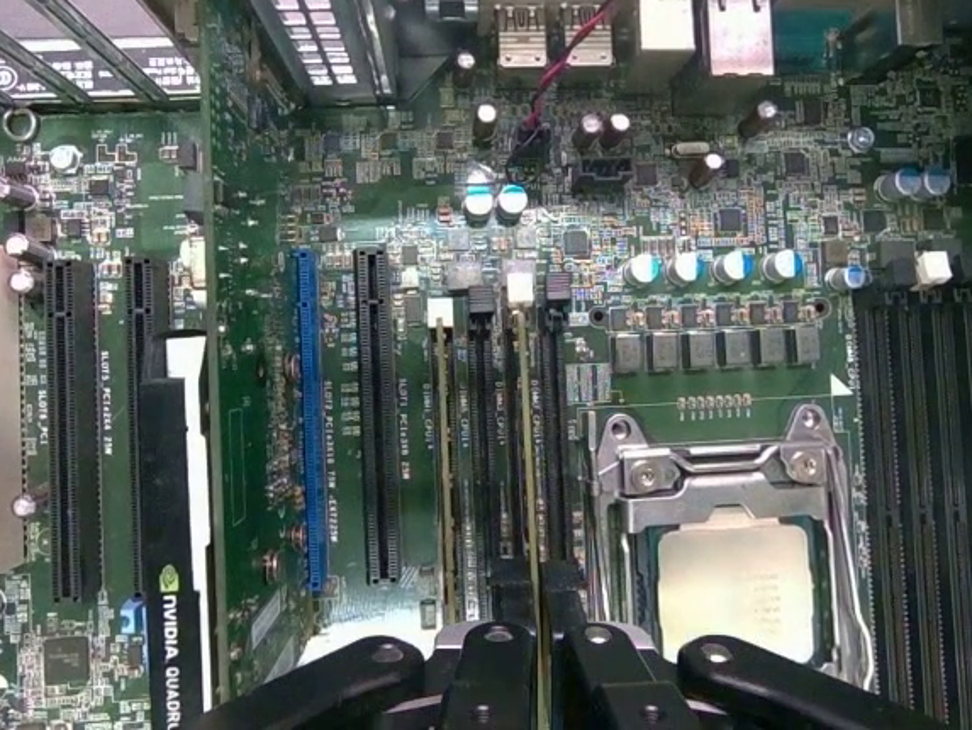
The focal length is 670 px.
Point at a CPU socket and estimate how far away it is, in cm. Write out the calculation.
Location: (726, 569)
Edge pixels: (589, 558), (852, 545)
Size in pixels = √((852 − 589)² + (558 − 545)²) = 263 px
True size ≈ 7.5 cm
Depth = focal length × true size / size in pixels = 670 × 7.5 / 263 = 19.1 cm
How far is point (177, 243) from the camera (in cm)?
18.6
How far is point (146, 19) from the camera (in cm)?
15.9
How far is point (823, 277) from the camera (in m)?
0.20
